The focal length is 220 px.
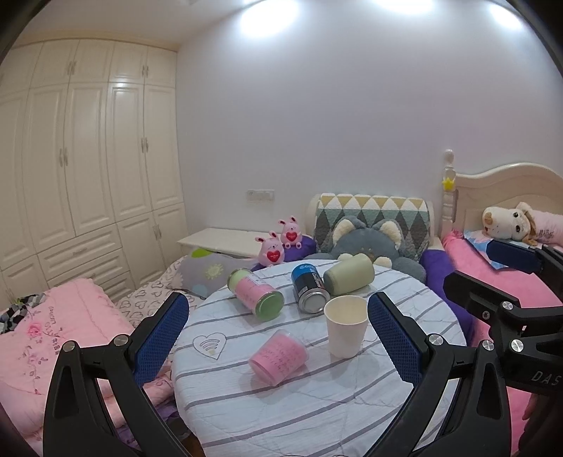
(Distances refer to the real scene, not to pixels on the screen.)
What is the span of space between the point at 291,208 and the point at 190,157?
1.122 m

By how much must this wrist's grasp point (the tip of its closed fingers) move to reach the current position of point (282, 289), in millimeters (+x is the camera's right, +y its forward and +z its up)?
(15, 378, -105)

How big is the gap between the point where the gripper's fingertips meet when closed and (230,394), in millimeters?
232

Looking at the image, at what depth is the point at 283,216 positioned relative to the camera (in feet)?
5.231

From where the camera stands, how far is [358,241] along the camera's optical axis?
3.299 ft

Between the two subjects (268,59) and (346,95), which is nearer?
(346,95)

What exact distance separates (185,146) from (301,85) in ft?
4.072

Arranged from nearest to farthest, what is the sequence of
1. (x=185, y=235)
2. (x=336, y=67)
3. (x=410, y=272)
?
(x=410, y=272) < (x=336, y=67) < (x=185, y=235)

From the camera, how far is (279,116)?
1.356m

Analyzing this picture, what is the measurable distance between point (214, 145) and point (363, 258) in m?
1.630

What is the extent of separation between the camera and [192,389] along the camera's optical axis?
240 millimetres

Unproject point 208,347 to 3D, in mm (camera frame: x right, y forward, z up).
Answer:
(-119, 329, -205)

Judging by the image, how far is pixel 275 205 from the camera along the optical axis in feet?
5.239

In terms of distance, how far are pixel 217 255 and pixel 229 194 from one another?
1.973 feet

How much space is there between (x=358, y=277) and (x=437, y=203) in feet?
3.350

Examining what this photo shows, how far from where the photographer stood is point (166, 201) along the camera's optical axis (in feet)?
6.259

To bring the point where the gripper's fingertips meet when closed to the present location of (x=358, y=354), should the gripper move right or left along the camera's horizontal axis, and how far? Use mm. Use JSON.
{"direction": "right", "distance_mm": 132}

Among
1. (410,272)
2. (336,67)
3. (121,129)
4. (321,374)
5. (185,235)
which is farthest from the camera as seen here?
(185,235)

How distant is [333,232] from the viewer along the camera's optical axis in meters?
1.123

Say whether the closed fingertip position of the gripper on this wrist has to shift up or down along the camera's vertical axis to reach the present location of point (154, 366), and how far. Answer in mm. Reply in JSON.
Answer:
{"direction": "down", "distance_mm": 21}

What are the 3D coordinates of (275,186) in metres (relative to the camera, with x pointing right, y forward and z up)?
(-0.007, 1.547, 0.325)

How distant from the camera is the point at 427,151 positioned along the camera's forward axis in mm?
975

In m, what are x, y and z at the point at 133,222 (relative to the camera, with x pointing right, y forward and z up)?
(-1.247, 1.604, 0.073)

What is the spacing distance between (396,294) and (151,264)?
199.0 centimetres

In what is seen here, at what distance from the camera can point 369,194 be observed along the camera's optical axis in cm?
124.4

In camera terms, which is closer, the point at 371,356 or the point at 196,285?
the point at 371,356
